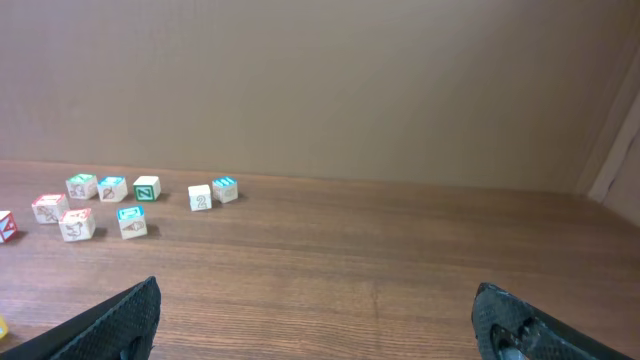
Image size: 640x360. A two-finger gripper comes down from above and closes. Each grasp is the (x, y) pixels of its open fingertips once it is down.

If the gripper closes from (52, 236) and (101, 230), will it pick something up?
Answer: Yes

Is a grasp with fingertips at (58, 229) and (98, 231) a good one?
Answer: Yes

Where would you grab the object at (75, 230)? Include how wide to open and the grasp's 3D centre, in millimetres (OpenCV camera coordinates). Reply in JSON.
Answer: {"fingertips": [[54, 232], [103, 226]], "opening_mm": 55, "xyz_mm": [-315, 67, 426]}

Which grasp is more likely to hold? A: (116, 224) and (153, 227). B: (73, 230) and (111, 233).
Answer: A

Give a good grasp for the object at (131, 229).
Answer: [[110, 230], [154, 223]]

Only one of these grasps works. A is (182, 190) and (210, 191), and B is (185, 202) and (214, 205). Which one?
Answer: B

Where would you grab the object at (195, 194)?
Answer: [[178, 201], [221, 206]]

